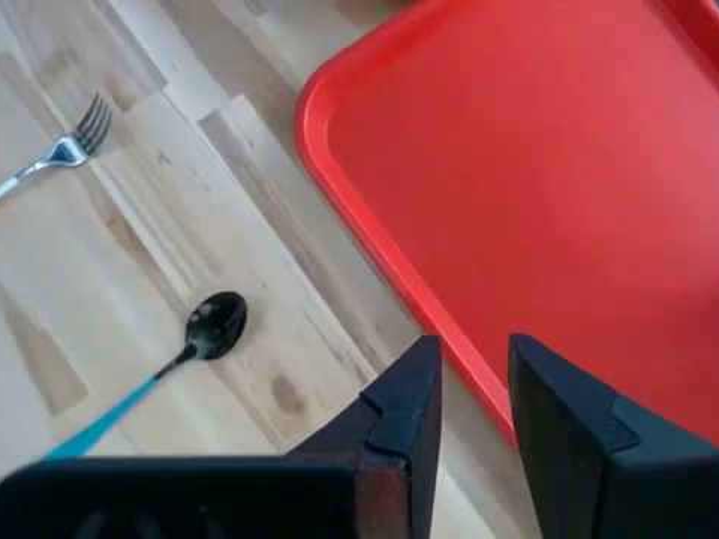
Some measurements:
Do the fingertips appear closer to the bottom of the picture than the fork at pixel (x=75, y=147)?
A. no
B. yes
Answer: B
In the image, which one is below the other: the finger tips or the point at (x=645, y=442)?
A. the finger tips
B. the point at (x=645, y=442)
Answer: B
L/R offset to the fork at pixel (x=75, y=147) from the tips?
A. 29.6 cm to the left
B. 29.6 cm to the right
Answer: A
